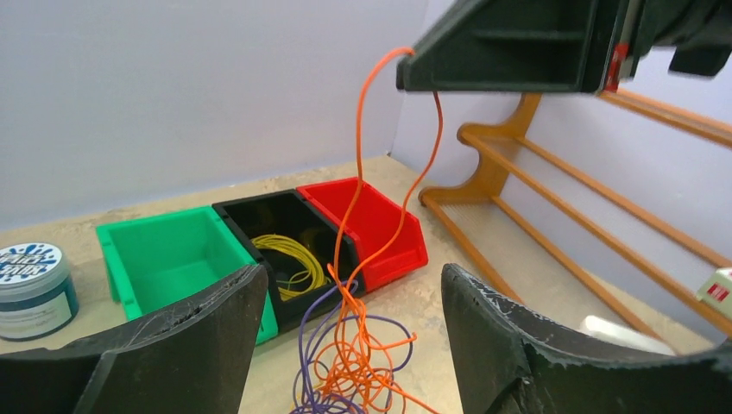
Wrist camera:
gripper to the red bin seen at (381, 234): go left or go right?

right

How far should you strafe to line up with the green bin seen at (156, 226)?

23.5 cm to the left

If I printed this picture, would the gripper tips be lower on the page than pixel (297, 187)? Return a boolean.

true

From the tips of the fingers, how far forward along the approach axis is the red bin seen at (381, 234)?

28.2 cm

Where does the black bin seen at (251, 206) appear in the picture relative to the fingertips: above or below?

above

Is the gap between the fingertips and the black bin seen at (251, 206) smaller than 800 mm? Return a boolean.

true

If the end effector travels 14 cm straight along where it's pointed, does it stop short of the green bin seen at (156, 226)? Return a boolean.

true

